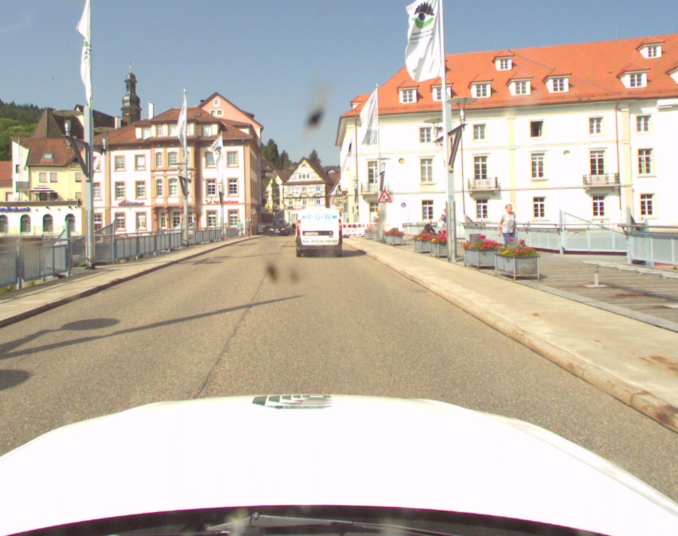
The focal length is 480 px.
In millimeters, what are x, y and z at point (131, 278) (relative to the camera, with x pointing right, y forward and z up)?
(-5418, 12022, -262)

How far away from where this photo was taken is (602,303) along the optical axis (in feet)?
25.9

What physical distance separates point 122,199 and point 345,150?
2577 centimetres

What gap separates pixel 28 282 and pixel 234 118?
175 ft

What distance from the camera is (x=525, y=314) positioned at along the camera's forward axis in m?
7.23

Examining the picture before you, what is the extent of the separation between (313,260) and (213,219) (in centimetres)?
3809

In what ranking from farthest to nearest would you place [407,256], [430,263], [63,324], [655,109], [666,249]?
[655,109] > [407,256] > [430,263] > [666,249] > [63,324]

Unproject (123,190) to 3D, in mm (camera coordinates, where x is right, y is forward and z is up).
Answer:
(-24800, 51936, 8685)

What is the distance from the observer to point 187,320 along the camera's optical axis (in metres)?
7.05

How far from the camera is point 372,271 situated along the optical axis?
13.4 metres

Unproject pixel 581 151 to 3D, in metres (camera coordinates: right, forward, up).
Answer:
(19.45, 40.92, 9.55)

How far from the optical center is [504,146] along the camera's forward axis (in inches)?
1629

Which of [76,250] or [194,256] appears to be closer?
[76,250]

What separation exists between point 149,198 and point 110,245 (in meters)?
39.4

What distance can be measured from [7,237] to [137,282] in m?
49.5

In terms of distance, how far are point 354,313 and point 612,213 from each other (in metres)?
40.0

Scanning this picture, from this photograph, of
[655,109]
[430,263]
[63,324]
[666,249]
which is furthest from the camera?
[655,109]

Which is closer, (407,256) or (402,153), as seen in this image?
(407,256)

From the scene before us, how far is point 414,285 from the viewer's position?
10.8 m

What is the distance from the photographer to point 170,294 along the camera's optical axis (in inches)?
379

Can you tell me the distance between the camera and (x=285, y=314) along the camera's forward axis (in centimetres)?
758

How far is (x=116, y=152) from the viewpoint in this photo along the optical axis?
50.9 metres

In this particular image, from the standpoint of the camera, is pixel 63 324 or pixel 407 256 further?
pixel 407 256
